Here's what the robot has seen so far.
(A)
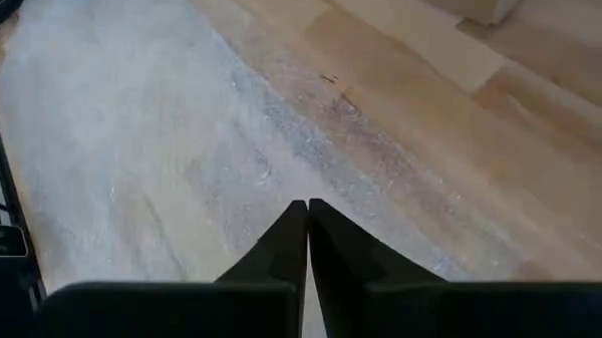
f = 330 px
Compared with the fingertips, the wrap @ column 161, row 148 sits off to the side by 5 in to the left.
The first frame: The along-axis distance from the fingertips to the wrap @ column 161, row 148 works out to 9 in.
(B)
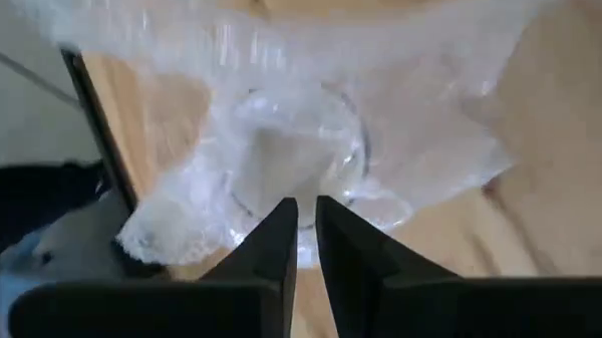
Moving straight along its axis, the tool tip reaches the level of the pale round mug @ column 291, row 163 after 6 in.
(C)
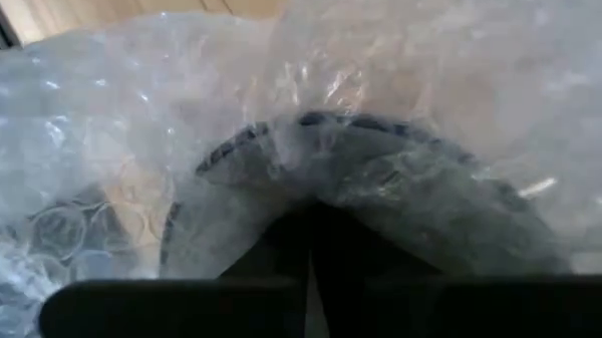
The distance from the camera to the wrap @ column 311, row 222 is 3 in.
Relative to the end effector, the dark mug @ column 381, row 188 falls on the right.
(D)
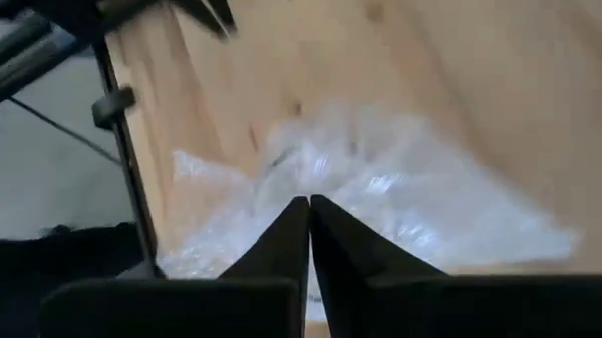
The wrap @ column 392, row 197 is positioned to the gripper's right.
